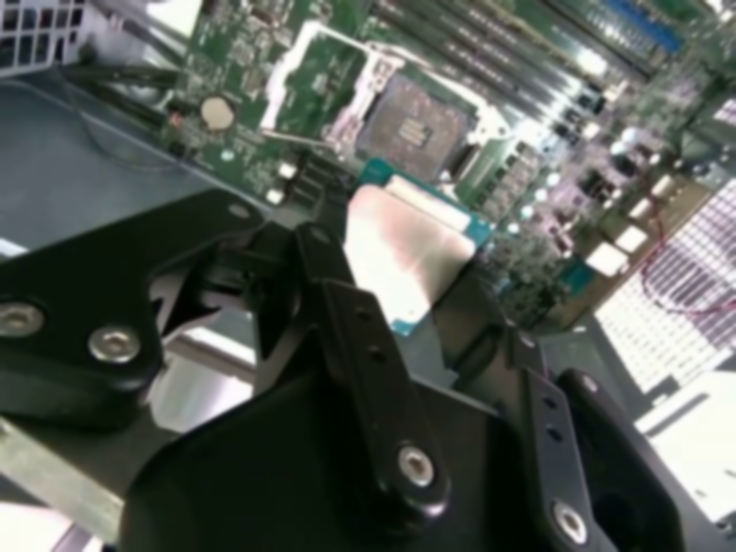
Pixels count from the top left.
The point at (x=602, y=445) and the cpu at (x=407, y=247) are 7.5 cm apart.
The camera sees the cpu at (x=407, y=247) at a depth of 14.4 cm.
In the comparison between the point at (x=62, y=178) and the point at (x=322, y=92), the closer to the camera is the point at (x=62, y=178).
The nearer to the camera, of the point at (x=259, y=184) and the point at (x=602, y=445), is the point at (x=602, y=445).
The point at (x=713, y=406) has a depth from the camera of 21.5 cm.
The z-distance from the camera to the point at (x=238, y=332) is 19.7 cm.
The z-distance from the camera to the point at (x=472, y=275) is 14.3 cm.
